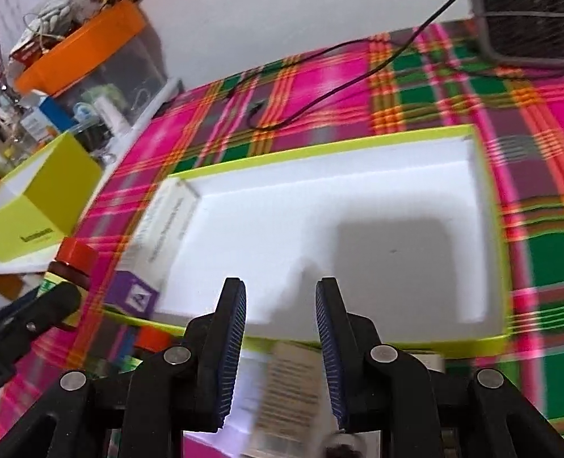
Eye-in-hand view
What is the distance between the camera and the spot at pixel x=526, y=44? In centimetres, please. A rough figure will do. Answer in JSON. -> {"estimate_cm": 24}
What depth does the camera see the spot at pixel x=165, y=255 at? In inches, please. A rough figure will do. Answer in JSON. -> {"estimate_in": 11}
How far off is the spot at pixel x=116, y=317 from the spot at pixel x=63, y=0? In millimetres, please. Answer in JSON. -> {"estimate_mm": 554}
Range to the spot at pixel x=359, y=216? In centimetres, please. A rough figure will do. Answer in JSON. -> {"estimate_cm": 24}
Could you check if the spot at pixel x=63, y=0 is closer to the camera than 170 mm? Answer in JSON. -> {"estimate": false}
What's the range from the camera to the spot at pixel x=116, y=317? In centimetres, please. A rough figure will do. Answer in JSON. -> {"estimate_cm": 25}
